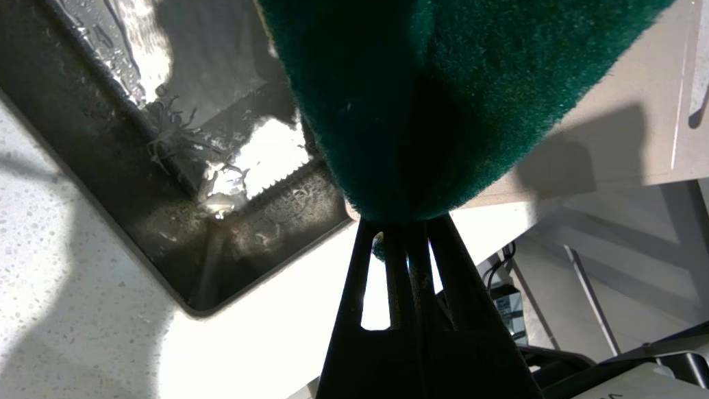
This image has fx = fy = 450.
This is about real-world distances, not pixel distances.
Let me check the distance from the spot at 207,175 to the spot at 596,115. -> 41.7 cm
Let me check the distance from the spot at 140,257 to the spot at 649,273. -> 69.6 cm
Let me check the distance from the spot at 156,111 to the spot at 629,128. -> 48.5 cm
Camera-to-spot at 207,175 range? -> 53.3 cm
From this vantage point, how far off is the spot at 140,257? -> 33.5 cm
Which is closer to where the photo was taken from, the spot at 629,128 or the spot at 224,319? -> the spot at 224,319
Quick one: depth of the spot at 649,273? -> 66.3 cm
